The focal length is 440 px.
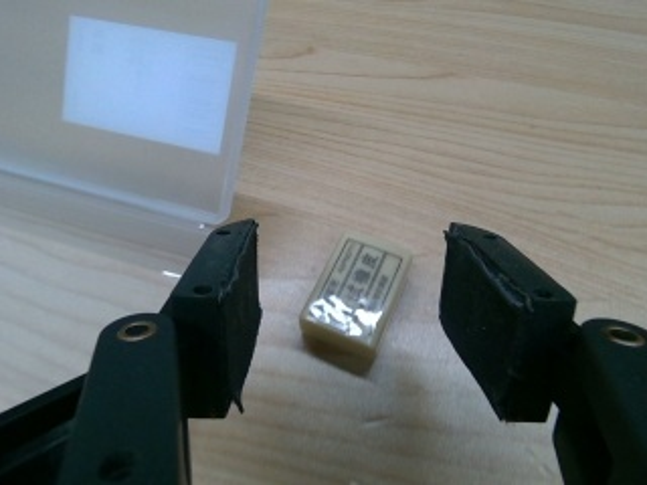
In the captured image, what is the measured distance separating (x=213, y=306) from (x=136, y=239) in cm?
9.1

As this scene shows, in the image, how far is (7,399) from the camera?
121 millimetres

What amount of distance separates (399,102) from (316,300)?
4.11 inches

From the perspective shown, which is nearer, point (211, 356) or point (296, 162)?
point (211, 356)

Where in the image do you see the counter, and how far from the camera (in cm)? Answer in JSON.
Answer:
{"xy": [544, 122], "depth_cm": 18.1}

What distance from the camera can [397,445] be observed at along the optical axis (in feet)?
0.38

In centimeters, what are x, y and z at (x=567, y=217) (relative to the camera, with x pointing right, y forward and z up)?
(8.5, 15.5, 0.9)

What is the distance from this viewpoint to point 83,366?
0.13m

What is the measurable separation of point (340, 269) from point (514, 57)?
0.476 ft

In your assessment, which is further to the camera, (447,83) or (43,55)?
(447,83)

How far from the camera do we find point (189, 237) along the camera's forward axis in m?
0.15

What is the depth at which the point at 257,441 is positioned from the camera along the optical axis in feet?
0.38

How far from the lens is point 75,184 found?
0.461ft

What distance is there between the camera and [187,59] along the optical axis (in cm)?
12.7

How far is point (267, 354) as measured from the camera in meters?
0.13

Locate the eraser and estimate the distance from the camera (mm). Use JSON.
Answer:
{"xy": [354, 302], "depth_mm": 123}

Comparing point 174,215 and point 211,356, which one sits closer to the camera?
point 211,356

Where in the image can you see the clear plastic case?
(69, 112)

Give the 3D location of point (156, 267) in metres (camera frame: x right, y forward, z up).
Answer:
(-0.055, 0.144, -0.008)

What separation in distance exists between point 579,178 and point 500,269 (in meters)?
0.11
